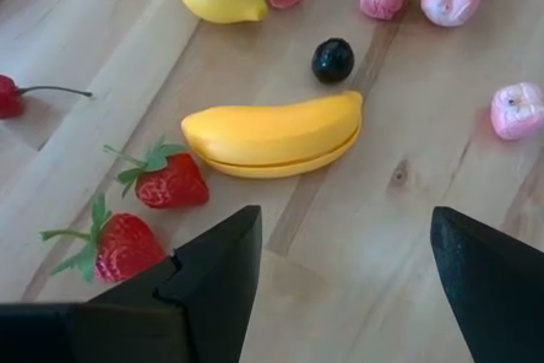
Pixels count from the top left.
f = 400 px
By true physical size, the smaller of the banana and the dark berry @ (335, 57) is the dark berry.
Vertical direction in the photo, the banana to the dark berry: up.
